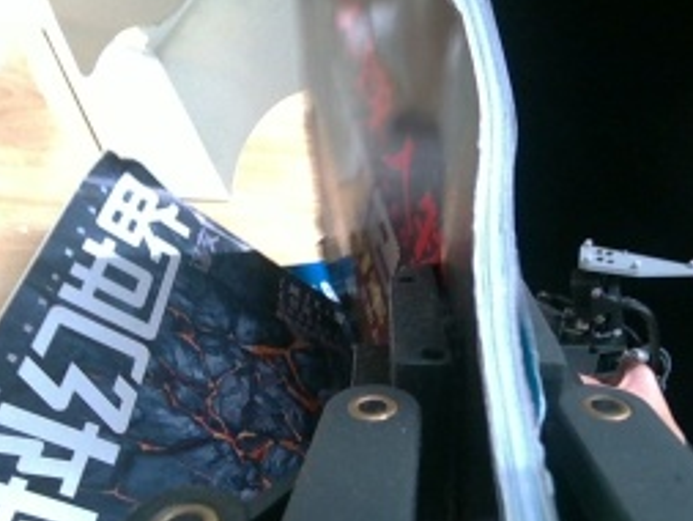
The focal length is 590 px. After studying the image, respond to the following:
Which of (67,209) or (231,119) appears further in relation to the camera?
(231,119)

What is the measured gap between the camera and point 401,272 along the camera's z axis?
108mm

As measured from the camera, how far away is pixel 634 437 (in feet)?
0.207

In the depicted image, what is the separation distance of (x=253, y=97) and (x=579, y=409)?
0.374 m

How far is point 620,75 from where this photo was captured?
1125 mm

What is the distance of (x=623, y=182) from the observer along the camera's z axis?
3.706ft

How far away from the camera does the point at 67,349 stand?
21.9 centimetres

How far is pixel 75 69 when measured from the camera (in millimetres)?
388

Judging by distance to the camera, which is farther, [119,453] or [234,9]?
[234,9]

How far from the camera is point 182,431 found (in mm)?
232

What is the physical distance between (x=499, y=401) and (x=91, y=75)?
1.166 ft

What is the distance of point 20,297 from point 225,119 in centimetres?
23.5

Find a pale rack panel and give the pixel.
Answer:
[179,75]

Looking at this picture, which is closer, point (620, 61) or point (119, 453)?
point (119, 453)

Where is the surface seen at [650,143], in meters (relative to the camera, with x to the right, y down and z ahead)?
(0.582, -0.223, 1.097)

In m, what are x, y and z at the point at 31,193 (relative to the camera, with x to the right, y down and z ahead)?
(-0.159, -0.034, 0.313)

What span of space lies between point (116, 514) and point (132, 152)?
245mm

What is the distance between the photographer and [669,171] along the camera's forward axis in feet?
3.542
